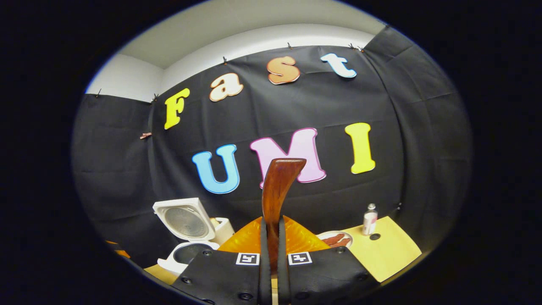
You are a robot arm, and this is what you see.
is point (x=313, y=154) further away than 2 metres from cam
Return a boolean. False
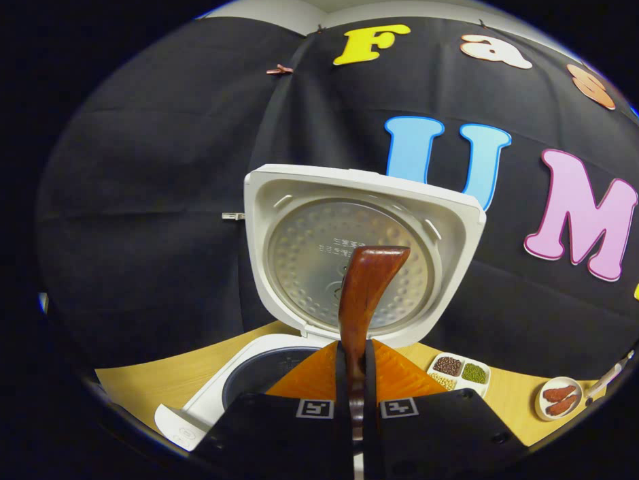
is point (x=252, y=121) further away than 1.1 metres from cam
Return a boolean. False
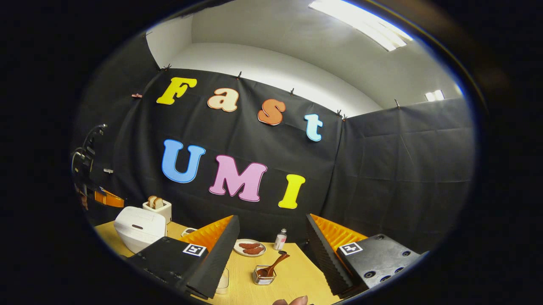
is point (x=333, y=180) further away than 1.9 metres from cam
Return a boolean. False
